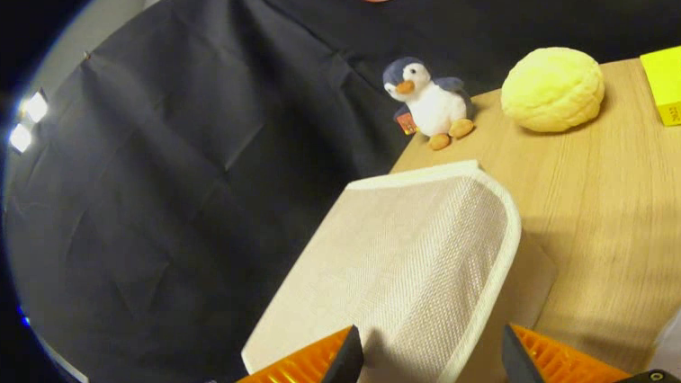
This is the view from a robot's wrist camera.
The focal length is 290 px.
Find the round yellow bun-shaped toy. Give the pixel, then the depth in centimetres. Answer "unknown" if you can't see it. -> (553,88), 28.6 centimeters
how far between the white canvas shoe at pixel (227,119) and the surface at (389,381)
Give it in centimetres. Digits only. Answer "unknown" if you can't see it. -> unknown
Locate the wooden table and estimate the distance from the camera (centimetres). Answer "unknown" if you can't see it. -> (651,194), 17.1 centimeters
What's the depth of the surface at (309,51) in this frame, in centimetres? Digits only. -> 89.4
Locate the beige woven storage box and estimate the distance from the camera (centimetres). Answer "unknown" if you can't see it. -> (400,275), 16.0 centimeters
Point to the small penguin plush, then give the depth in centimetres. Answer "unknown" if you can't see it. -> (427,102), 51.7 centimeters
